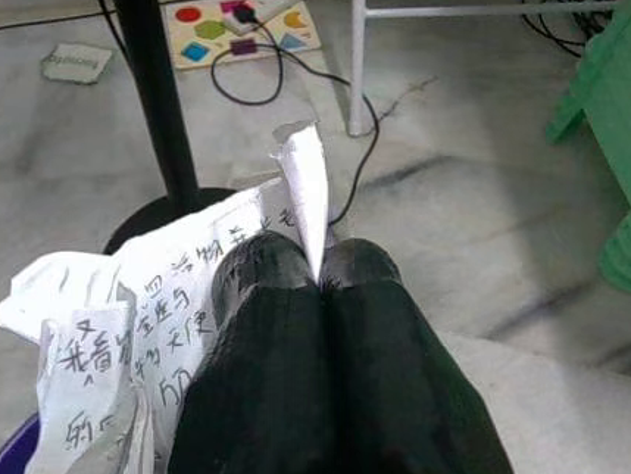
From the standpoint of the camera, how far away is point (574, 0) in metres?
1.19

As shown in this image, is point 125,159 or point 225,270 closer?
point 225,270

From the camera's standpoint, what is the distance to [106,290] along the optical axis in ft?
0.41

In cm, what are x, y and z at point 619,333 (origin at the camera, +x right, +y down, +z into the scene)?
(39.0, 12.5, 81.4)

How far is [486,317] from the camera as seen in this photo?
2.655ft

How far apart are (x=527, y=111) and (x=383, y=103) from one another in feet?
0.76

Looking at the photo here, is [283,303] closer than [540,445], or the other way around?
[283,303]

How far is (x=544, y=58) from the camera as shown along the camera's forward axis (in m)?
1.09

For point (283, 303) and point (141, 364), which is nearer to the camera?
point (283, 303)

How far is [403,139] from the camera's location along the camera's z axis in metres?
0.97

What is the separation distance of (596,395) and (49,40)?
1056 mm

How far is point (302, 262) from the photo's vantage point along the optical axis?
0.09m

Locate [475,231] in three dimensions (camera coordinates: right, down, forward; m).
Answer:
(0.225, -0.007, 0.879)

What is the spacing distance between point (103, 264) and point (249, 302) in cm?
7.2

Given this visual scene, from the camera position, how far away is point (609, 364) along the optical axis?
788 millimetres

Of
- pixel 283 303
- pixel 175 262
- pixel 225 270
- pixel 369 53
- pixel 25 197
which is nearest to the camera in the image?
pixel 283 303

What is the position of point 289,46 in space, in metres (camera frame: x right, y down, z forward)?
(-0.050, -0.342, 1.081)

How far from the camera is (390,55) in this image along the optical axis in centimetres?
108.4

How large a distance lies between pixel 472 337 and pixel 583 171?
344 mm

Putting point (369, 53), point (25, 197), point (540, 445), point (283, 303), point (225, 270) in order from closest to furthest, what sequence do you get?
point (283, 303) < point (225, 270) < point (540, 445) < point (25, 197) < point (369, 53)

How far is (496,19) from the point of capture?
1.15 meters

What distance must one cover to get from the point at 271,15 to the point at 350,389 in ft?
3.78

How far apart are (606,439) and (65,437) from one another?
0.76 metres
